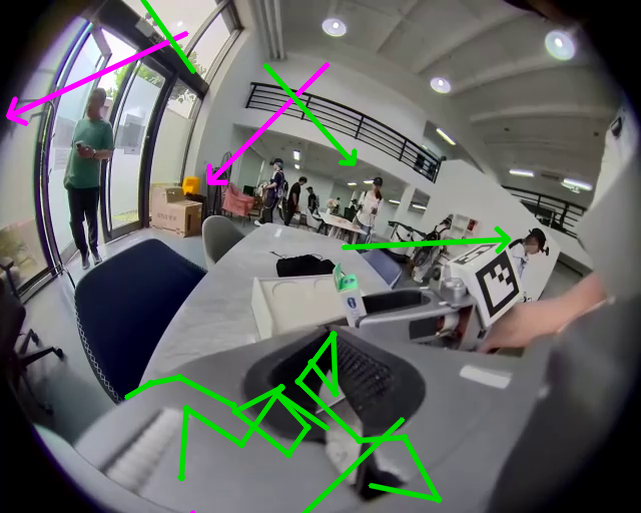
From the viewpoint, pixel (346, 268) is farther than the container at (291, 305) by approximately 413 millimeters.
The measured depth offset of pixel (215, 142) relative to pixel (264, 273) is 1795 millimeters.
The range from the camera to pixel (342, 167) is 4266 millimeters.
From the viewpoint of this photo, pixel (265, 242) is 689 millimeters away.
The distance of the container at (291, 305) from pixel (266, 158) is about 5908 millimeters.
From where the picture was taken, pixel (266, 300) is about 262 millimeters away.
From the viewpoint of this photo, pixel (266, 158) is 4618 millimeters away.
